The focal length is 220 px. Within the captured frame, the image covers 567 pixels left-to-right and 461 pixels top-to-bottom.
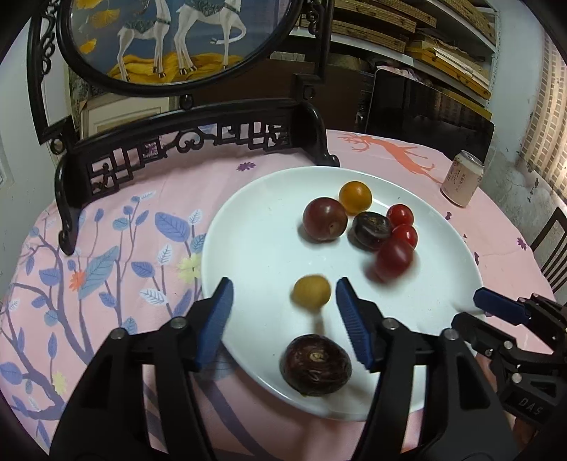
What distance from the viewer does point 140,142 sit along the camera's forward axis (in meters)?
0.209

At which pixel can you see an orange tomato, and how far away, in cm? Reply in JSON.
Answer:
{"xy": [355, 197], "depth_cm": 21.9}

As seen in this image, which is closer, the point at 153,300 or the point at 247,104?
the point at 153,300

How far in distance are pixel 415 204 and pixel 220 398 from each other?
273 millimetres

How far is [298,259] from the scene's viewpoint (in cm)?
18.6

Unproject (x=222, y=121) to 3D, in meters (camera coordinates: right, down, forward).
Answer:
(-0.080, -0.133, 0.252)

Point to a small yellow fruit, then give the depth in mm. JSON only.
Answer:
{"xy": [311, 293], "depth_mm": 143}

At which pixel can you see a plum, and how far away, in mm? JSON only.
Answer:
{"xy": [324, 219], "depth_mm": 183}

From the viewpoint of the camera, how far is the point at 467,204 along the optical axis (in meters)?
0.296

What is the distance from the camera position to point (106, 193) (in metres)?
0.219

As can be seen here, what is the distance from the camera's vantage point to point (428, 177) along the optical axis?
1.167 ft

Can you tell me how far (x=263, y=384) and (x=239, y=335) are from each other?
3.4 cm

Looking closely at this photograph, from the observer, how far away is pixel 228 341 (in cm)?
10.2

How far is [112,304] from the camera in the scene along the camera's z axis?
0.434 ft

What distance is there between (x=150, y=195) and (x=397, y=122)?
106.8 centimetres

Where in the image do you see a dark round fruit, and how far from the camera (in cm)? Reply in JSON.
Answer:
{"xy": [371, 231], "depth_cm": 18.8}

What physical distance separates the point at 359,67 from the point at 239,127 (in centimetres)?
95.2

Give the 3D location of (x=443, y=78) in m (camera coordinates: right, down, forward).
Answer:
(0.902, -0.829, 0.764)

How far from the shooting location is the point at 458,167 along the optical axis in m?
0.275

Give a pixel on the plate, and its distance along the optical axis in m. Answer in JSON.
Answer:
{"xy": [248, 248], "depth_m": 0.181}

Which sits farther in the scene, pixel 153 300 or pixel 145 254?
pixel 145 254

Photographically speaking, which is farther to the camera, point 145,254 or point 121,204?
point 121,204
